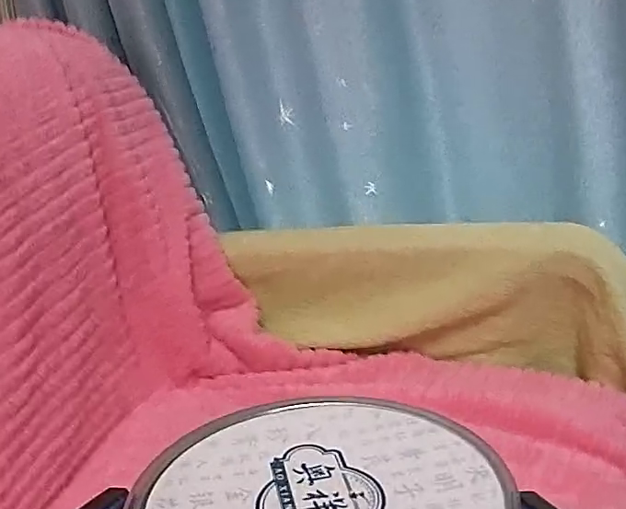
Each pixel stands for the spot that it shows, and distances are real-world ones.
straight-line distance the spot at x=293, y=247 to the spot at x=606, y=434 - 38 centimetres.
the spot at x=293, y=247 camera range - 76 centimetres.
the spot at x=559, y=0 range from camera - 68 centimetres.
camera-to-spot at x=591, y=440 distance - 56 centimetres.
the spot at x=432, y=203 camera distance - 84 centimetres.
